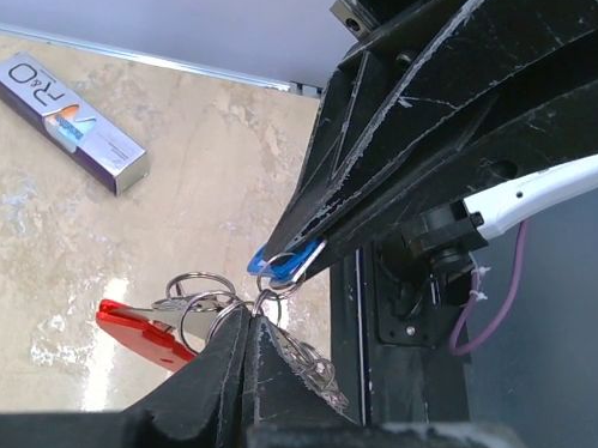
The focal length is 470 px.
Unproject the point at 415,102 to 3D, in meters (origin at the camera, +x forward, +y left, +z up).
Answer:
(0.127, -0.031, 0.032)

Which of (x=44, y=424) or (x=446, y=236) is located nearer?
(x=44, y=424)

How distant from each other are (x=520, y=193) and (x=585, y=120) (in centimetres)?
31.8

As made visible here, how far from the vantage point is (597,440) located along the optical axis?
52.8cm

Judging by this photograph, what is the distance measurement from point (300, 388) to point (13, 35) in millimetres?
657

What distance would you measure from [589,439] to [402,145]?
557 millimetres

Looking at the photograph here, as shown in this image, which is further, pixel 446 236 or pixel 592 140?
pixel 446 236

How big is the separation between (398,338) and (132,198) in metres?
0.33

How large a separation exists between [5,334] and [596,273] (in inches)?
28.12

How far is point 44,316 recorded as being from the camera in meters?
0.43

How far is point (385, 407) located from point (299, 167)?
0.986 ft

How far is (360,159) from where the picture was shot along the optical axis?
13.9 cm

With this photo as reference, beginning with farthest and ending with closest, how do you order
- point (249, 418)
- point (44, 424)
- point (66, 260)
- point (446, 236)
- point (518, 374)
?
point (518, 374)
point (66, 260)
point (446, 236)
point (249, 418)
point (44, 424)

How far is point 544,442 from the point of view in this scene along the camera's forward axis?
508 mm

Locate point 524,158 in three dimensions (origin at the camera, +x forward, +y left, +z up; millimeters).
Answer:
(129, -61, 17)

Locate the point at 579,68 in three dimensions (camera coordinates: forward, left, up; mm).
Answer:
(112, -65, 36)

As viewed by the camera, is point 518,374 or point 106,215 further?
point 518,374

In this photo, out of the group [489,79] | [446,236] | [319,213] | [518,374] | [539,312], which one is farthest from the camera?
[539,312]

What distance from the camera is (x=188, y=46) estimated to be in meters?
0.64

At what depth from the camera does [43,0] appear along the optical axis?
579mm

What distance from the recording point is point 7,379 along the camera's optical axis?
0.40 metres

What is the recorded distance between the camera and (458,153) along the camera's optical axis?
13.3 cm

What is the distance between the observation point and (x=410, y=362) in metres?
0.51
